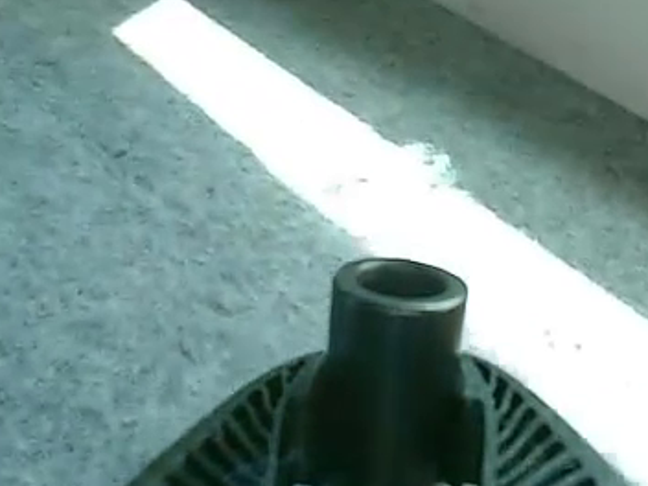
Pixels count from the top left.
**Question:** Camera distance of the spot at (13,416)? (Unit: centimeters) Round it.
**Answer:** Depth: 27 cm.

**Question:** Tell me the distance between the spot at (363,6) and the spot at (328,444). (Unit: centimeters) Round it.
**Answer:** Close to 49 cm.

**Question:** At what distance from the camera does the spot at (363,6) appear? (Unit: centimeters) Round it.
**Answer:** The camera is 57 cm from the spot at (363,6).

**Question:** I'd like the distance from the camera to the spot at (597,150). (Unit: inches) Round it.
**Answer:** That's 18 in.

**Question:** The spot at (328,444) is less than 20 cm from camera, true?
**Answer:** yes

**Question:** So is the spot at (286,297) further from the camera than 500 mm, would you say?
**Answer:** no

